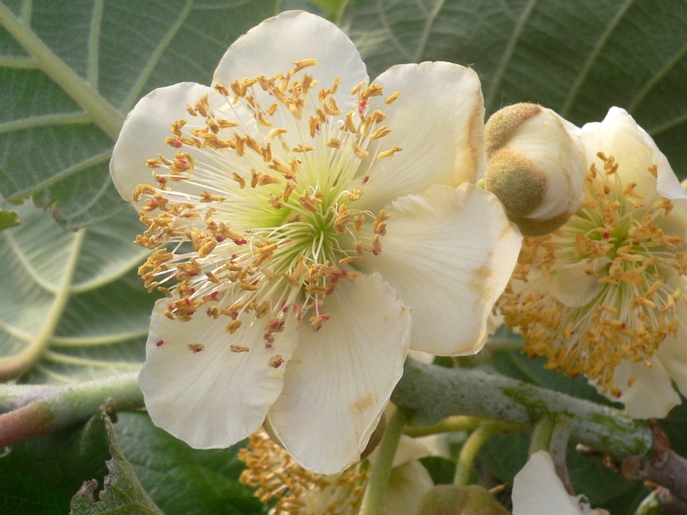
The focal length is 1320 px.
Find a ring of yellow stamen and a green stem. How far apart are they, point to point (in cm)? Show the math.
Ring of yellow stamen: at (264, 203), depth ≈ 16.5 cm
Green stem: at (515, 407), depth ≈ 16.4 cm
Offset in the image plane ≈ 4.0 cm
Depth offset = 16.5 - 16.4 = 0.1 cm
Total distance = sqrt(offset in the image plane^2 + depth offset^2) = sqrt(4.0^2 + 0.1^2) = 4.0 cm
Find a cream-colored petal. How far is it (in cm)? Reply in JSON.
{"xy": [342, 377], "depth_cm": 15.1}
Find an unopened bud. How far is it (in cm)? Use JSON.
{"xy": [534, 166], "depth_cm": 14.8}
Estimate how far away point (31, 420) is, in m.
0.162
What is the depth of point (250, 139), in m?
0.157
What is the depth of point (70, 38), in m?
0.187
